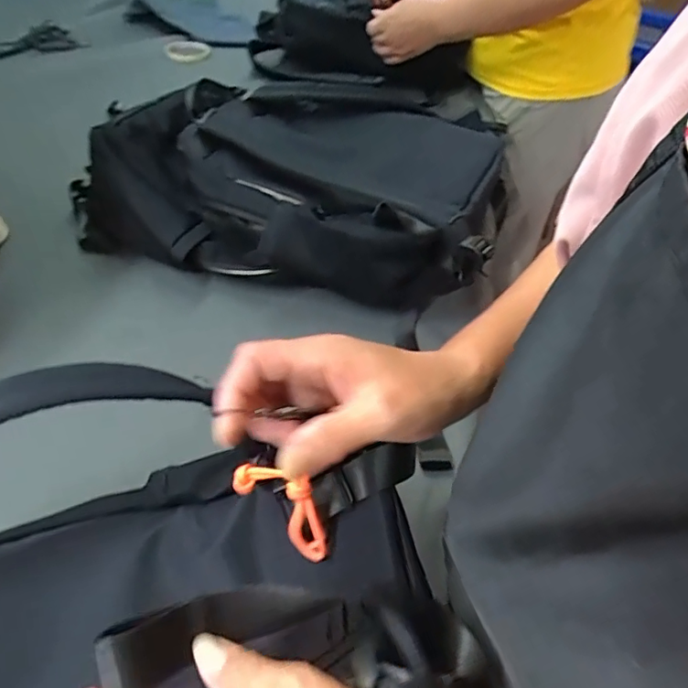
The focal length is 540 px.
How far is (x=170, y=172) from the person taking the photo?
65.1 centimetres

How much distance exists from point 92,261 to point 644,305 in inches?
25.74

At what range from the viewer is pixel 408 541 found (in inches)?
12.58

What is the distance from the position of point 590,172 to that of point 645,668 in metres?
0.221

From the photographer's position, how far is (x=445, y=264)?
54.1 cm

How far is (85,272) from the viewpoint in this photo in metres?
0.654

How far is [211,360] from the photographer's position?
0.623 meters

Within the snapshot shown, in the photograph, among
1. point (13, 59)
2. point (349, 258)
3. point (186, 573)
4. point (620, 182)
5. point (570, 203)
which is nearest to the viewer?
point (620, 182)

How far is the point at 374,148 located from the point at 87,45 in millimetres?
935

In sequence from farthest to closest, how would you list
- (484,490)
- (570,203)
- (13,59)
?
(13,59) → (570,203) → (484,490)

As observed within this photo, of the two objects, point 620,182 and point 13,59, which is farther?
point 13,59

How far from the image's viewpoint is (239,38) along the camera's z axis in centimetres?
120.2

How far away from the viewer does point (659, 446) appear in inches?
5.52

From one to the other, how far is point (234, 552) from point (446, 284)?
13.16 inches

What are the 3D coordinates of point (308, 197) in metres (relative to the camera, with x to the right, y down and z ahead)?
(-0.038, -0.160, 0.586)

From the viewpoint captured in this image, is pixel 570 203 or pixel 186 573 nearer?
pixel 570 203

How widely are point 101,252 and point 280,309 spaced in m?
0.256

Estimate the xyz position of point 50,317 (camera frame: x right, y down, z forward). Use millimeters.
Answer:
(-339, -31, 622)

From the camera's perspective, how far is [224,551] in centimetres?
34.5

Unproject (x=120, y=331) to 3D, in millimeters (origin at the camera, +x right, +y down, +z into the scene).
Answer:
(-259, -14, 624)

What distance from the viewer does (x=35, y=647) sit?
0.315 metres

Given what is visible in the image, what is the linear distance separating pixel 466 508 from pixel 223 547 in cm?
19.5

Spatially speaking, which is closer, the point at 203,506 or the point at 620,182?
the point at 620,182
